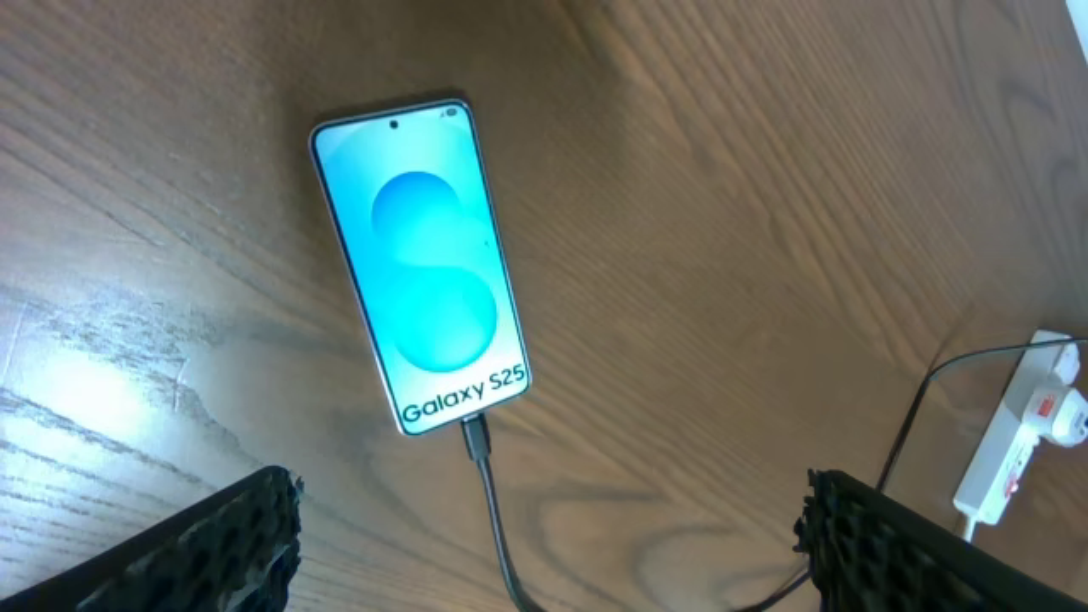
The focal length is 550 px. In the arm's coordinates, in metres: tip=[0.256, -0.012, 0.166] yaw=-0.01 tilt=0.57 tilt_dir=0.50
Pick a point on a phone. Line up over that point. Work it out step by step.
Phone: pixel (398, 162)
Where the gripper would land: (354, 314)
Gap right in the image ~ 0.020 m
Gap up in the image ~ 0.066 m
Image right, in the arm's axes = (cos(yaw), sin(yaw)) = (cos(-0.01), sin(-0.01)) = (1.000, -0.010)
Image up, in the arm's axes = (-sin(yaw), cos(yaw)) = (0.010, 1.000)
Move = gap right * image right + gap up * image up = 0.020 * (1.000, -0.010) + 0.066 * (0.010, 1.000) = (0.021, 0.066) m
Target = tip + move = (0.256, -0.012) + (0.021, 0.066) = (0.277, 0.054) m
Distance to move = sqrt(0.021**2 + 0.066**2) = 0.069 m
Lined up already (within 0.02 m)? 0.069 >= 0.02, so no
